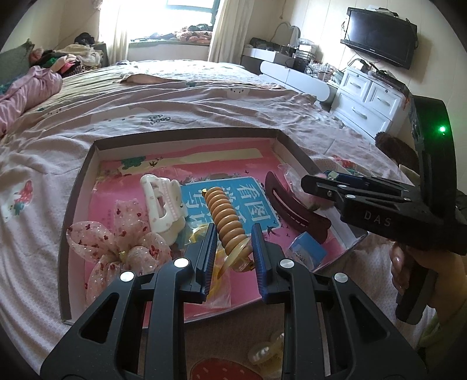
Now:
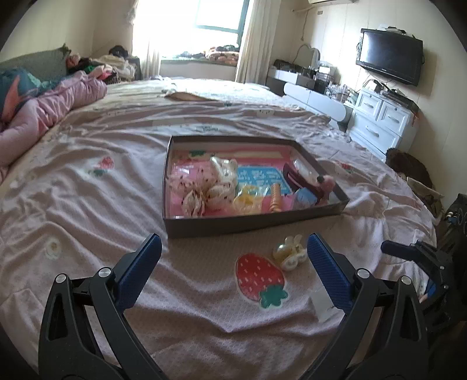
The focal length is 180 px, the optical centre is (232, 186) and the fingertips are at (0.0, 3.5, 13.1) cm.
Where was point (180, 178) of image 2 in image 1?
[86, 229]
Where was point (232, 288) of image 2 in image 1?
out of view
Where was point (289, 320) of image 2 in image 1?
out of view
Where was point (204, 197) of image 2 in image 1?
[123, 269]
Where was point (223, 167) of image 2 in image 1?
[158, 196]
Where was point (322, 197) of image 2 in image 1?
[329, 229]
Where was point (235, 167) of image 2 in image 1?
[179, 193]
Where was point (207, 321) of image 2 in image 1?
out of view
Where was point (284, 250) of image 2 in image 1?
[268, 356]
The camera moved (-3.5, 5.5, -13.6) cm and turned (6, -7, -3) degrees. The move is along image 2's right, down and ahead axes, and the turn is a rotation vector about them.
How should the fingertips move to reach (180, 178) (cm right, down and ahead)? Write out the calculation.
Same point in image 1: (86, 229)
Lens distortion: too large to triangulate
Estimated depth ≈ 26.1 cm
Right of the camera ≈ -7.9 cm
Down from the camera ≈ -1.2 cm
Offset = (right, down, depth) − fingertips = (-7.9, -1.2, 26.1) − (0.0, 3.5, 13.1) = (-7.9, -4.7, 13.0) cm
Between the fingers? no
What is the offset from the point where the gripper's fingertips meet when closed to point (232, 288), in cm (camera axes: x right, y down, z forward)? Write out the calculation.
Same point in image 1: out of view, so can't triangulate
Estimated depth ≈ 16.9 cm
Right of the camera ≈ -0.1 cm
Down from the camera ≈ 10.8 cm
Offset = (right, down, depth) − fingertips = (-0.1, 10.8, 16.9) − (0.0, 3.5, 13.1) = (-0.1, 7.3, 3.8) cm
Between the fingers? no
